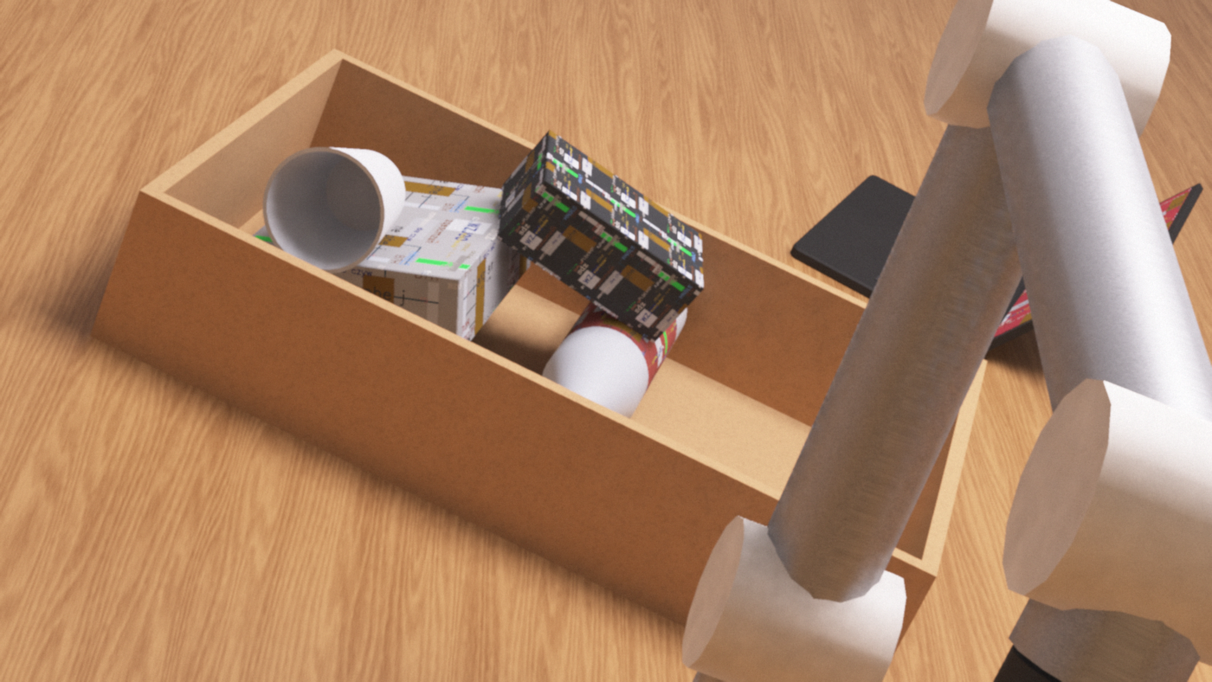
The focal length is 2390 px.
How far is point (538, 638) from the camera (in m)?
1.57
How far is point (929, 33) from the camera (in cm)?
321.3
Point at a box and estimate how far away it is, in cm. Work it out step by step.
Position in the image: (601, 237)
Endpoints: (511, 175), (691, 300)
Size in pixels = sqrt((691 - 511)^2 + (300 - 175)^2) = 219 px
True size: about 17.1 cm
Depth = focal length * true size / size in pixels = 2390 * 17.1 / 219 = 186.6 cm
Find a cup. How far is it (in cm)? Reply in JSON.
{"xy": [332, 205], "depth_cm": 178.9}
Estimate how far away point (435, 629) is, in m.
1.54
